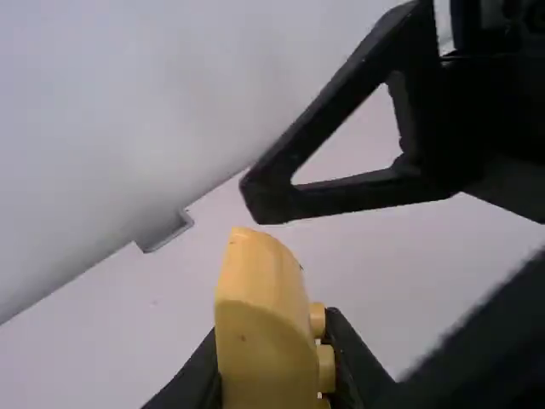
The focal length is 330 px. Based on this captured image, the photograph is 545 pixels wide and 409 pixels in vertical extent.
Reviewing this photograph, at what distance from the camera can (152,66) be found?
32.4 centimetres

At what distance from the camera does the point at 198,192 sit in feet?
1.449

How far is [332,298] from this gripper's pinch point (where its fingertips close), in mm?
235

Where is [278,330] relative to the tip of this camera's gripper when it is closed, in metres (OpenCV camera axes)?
(-0.001, -0.010, -0.029)

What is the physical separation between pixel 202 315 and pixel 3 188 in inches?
8.18

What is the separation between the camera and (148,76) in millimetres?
325

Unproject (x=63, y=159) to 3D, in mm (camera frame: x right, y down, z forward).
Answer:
(-203, -45, 310)

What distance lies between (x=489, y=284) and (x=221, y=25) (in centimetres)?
37.8

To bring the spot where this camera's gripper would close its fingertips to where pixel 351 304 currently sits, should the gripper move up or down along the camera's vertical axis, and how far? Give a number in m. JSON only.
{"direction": "down", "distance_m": 0.057}

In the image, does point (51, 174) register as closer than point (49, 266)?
Yes

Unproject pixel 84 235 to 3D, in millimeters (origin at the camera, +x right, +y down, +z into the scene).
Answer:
(-214, 30, 361)

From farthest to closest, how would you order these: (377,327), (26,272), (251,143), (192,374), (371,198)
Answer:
(251,143)
(26,272)
(377,327)
(371,198)
(192,374)

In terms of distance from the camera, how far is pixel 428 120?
10.8cm

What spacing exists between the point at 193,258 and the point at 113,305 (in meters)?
0.089

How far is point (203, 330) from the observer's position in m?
0.306

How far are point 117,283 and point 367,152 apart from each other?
0.350 metres

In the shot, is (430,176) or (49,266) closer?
(430,176)

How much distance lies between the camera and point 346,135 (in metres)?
0.491

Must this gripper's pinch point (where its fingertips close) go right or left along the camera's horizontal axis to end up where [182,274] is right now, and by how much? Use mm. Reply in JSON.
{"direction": "left", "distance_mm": 102}

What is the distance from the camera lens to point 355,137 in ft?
1.597

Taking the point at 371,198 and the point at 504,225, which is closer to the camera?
the point at 371,198

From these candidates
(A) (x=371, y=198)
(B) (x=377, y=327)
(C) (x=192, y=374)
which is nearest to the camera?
(C) (x=192, y=374)

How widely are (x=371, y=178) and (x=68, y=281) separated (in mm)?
385

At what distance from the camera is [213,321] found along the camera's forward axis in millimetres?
309

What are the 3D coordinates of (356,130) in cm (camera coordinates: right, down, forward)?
(11.5, -11.6, 49.8)

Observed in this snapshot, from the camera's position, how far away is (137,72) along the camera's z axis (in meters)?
0.316

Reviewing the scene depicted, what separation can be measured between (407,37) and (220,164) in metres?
0.368
